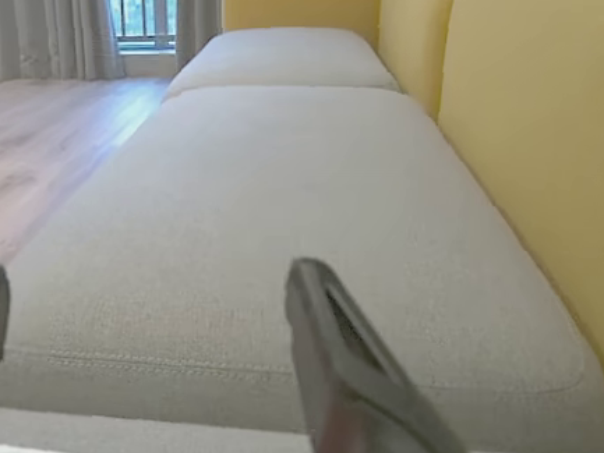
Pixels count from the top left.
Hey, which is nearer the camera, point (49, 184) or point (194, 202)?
The nearer one is point (194, 202).
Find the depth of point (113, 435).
41.2 centimetres or so.
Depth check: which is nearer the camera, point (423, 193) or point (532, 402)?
Point (532, 402) is the nearer one.
